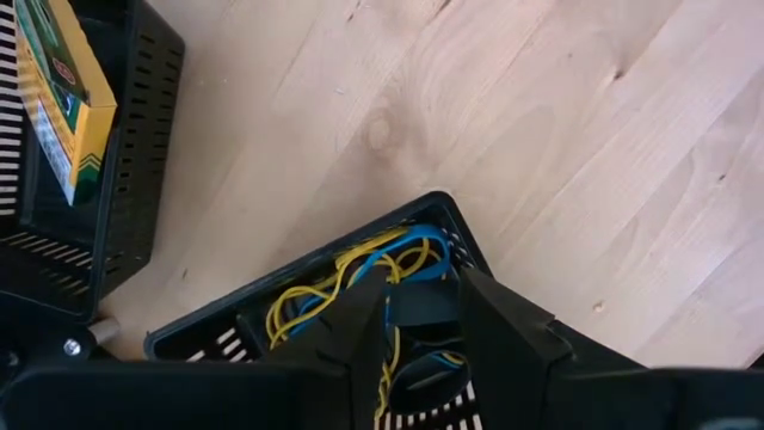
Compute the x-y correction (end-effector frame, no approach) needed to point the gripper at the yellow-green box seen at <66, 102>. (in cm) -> left: 14.3 cm, up: 4.7 cm
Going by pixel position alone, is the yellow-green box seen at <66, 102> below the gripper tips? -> no
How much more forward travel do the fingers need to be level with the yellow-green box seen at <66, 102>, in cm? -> 6.9 cm
